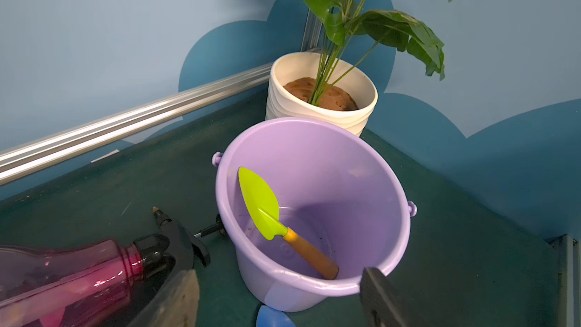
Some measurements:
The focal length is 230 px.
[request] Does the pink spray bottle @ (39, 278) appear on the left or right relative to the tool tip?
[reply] left
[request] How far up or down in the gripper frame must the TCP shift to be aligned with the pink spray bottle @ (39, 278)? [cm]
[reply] down: 11.8 cm
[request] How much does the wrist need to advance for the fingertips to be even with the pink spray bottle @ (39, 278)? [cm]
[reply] around 7.8 cm
